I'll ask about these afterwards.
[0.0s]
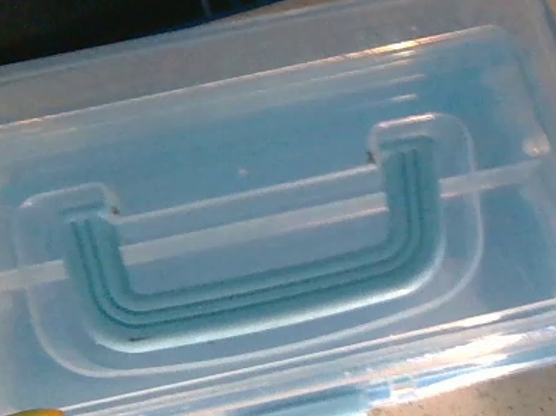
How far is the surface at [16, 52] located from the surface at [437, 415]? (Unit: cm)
33.2 centimeters

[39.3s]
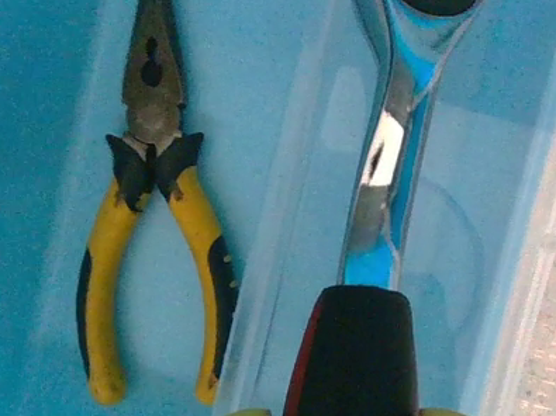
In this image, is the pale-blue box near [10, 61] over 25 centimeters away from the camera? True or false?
False

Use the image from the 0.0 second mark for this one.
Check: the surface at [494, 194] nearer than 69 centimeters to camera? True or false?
True

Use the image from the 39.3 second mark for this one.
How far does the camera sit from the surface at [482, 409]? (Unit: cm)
19.8 centimeters

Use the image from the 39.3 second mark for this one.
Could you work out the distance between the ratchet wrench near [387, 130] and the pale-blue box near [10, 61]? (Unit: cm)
11.4 centimeters

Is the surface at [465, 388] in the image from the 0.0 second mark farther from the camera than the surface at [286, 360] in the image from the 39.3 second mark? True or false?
True

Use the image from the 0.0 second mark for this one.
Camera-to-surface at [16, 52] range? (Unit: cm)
36.6 centimeters

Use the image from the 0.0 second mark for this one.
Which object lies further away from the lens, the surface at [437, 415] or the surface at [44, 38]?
The surface at [44, 38]

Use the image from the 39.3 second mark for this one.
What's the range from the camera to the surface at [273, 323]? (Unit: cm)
20.3 centimeters

